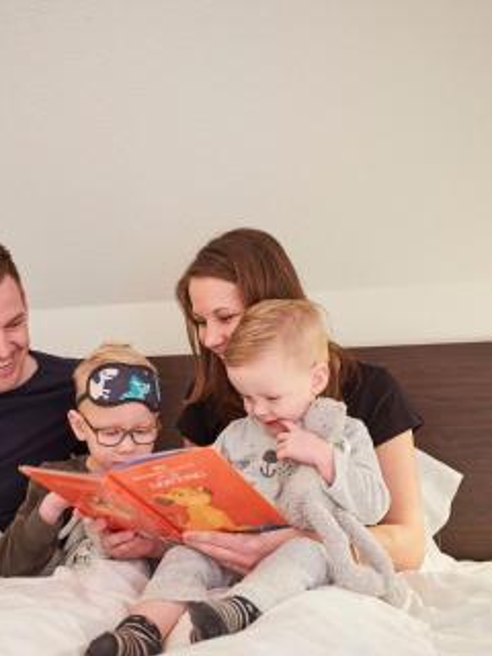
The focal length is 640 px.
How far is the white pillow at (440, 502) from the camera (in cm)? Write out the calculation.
Endpoints: (435, 457), (440, 570)
Real size: about 31.2 cm
Size in pixels = sqrt((440 - 435)^2 + (570 - 457)^2) = 113 px
Distance from the camera = focal length * real size / size in pixels = 640 * 31.2 / 113 = 176.7 cm
